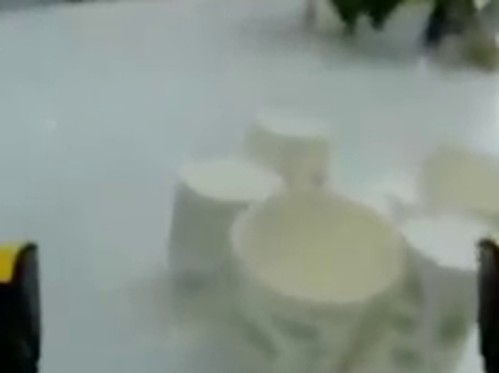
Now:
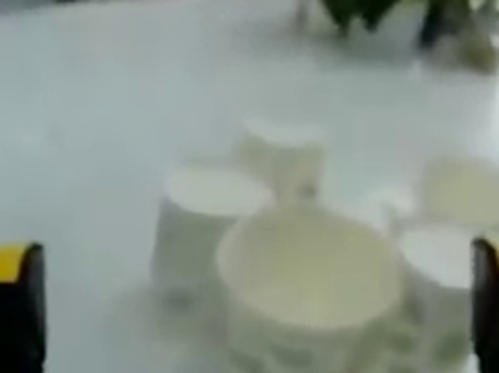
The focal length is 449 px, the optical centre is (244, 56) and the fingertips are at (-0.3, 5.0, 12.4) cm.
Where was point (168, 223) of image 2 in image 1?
[184, 208]
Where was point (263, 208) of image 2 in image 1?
[273, 194]
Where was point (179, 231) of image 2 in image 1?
[193, 215]
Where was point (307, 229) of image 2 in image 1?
[315, 212]
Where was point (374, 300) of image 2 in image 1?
[377, 278]
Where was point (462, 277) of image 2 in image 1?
[463, 263]
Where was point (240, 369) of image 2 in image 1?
[253, 346]
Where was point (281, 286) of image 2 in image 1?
[291, 263]
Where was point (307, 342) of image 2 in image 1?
[314, 316]
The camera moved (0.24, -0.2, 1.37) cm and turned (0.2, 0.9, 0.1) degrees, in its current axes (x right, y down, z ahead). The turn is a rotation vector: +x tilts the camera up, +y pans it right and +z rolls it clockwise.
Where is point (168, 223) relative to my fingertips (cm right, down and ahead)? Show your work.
Match in image 1: (184, 208)
Lens distortion: too large to triangulate
Depth ~ 20.2 cm
Right of the camera ~ -3.6 cm
Down from the camera ~ 8.0 cm
From the fingertips = (right, down, depth) - fingertips = (-3.6, 8.0, 20.2) - (-0.3, 5.0, 12.4) = (-3.3, 3.0, 7.8) cm
Between the fingers? no
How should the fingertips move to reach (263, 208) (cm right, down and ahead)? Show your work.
Match in image 1: (273, 194)
Lens distortion: too large to triangulate
Depth ~ 19.1 cm
Right of the camera ~ 0.8 cm
Down from the camera ~ 6.8 cm
From the fingertips = (right, down, depth) - fingertips = (0.8, 6.8, 19.1) - (-0.3, 5.0, 12.4) = (1.1, 1.8, 6.7) cm
Between the fingers? no
